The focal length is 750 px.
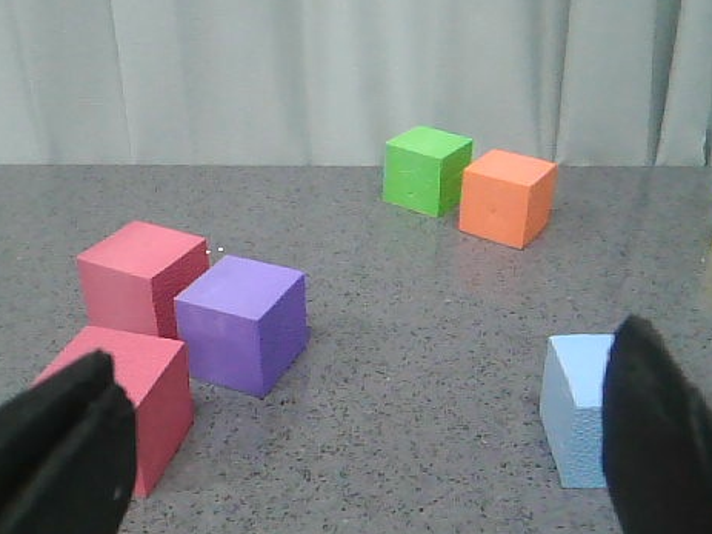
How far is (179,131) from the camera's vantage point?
785mm

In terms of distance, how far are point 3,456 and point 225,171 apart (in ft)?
2.379

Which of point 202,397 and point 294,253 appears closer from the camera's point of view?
point 202,397

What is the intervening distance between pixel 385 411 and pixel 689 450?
394 millimetres

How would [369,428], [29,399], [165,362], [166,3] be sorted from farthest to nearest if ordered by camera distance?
[166,3], [369,428], [165,362], [29,399]

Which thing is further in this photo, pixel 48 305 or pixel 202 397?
pixel 48 305

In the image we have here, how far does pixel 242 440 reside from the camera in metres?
0.451

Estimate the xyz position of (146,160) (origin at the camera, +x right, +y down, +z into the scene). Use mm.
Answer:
(-220, -112, 803)

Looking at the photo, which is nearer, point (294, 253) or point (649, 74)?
point (294, 253)

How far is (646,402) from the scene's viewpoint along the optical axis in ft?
0.306

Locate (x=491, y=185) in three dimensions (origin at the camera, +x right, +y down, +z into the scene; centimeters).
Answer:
(11.4, -6.9, 63.1)

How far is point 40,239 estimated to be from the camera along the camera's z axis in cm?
66.1

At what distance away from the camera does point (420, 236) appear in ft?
2.178

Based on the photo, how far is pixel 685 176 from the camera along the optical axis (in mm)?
771

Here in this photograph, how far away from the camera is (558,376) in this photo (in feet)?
1.381

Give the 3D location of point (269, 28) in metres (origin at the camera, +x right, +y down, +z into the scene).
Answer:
(-0.084, -0.233, 0.735)

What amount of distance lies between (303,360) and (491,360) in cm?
12.8

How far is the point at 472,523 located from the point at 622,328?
0.320m

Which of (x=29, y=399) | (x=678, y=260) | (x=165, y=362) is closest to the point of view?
(x=29, y=399)

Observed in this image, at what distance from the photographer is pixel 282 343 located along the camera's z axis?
48.9 centimetres

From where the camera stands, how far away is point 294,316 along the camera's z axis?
49.8cm

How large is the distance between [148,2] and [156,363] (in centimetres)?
44.1

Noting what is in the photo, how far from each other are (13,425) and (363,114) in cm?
71.9
